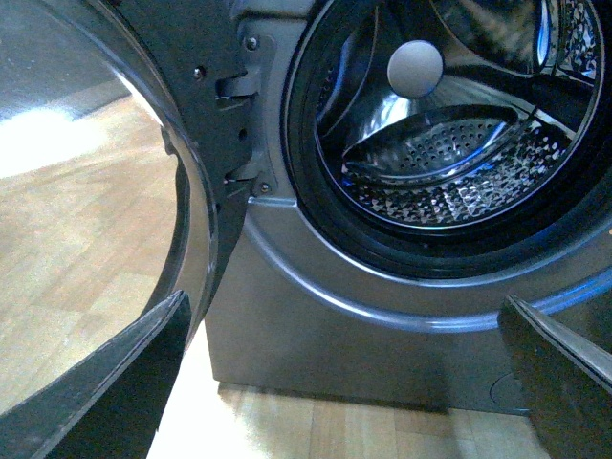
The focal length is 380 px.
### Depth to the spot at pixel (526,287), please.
48.1 centimeters

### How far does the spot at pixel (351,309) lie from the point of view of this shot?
52.6 centimeters

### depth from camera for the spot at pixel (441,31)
71.7 centimeters

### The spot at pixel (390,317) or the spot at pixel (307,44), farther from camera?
the spot at pixel (390,317)

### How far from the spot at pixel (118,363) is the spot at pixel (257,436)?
61.4 centimeters

